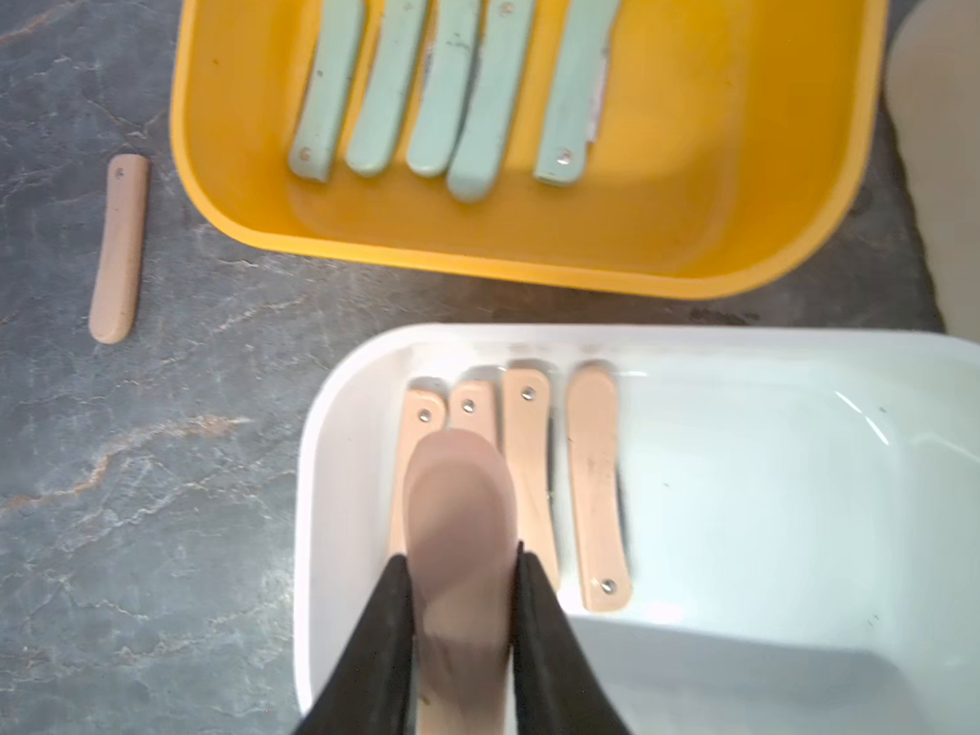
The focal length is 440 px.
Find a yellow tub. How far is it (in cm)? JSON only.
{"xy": [716, 188], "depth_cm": 19.4}
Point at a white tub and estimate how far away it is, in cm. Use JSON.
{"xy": [852, 474], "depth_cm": 18.6}
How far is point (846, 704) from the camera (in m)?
0.184
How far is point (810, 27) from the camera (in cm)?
16.1
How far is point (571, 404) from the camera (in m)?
0.196
